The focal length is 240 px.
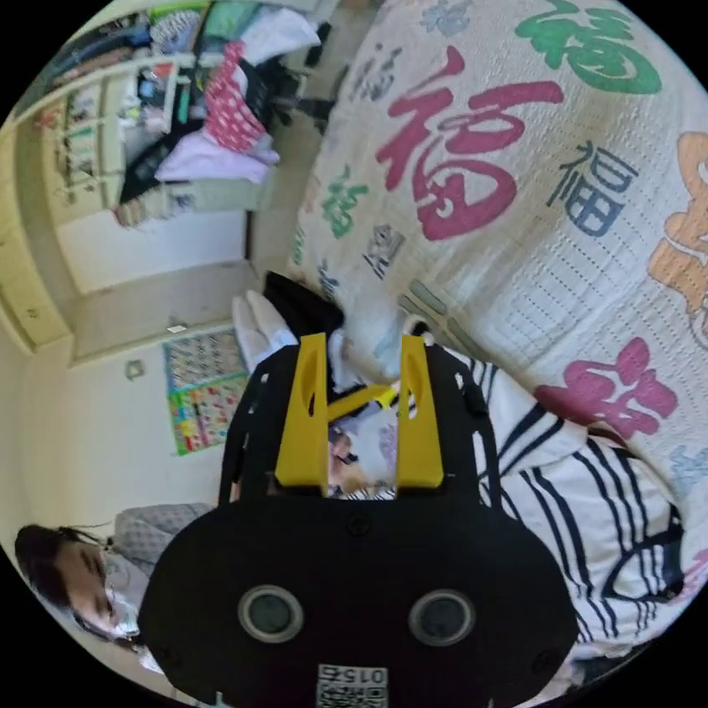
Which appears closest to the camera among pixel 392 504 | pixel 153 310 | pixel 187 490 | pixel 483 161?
pixel 392 504

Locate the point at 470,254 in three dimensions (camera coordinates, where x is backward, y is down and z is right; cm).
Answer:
(-17.6, -8.4, 9.9)

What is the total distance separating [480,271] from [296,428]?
0.184m

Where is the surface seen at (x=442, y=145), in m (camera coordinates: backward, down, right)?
(-0.160, -0.196, 0.083)

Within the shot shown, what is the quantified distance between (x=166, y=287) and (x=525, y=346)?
9.789 ft

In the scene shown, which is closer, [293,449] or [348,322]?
[293,449]

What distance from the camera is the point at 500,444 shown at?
0.602 feet

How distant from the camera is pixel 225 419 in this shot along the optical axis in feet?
5.268

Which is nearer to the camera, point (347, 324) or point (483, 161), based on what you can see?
point (483, 161)

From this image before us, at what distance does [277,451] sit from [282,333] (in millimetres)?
287

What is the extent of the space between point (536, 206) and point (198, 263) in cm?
312.7

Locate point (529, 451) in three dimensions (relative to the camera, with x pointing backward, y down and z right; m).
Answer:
(-0.161, 0.087, 0.150)

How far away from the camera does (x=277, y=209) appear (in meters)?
1.632

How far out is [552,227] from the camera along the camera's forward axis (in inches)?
4.46

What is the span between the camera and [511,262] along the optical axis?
148 millimetres

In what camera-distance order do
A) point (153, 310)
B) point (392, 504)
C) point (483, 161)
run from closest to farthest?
point (392, 504), point (483, 161), point (153, 310)

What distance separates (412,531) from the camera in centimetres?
4.4

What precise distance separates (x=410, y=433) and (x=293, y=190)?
176.7 centimetres

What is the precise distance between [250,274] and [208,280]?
0.490m

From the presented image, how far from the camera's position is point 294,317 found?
38.5cm

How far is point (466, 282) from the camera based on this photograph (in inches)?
7.36

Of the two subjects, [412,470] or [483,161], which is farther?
[483,161]

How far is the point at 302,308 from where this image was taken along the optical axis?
0.397 meters
